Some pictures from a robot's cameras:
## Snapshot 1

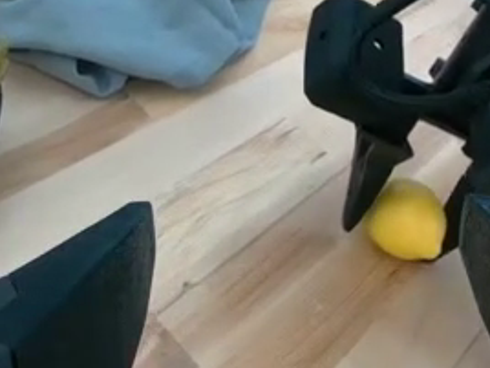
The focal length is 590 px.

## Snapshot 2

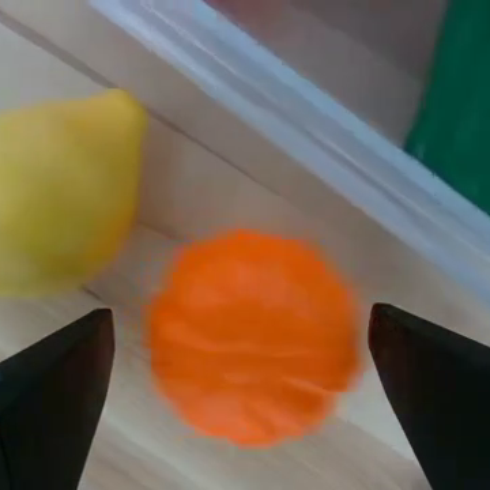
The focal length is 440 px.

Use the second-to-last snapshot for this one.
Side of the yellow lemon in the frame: right.
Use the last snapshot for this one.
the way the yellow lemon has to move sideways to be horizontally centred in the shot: right.
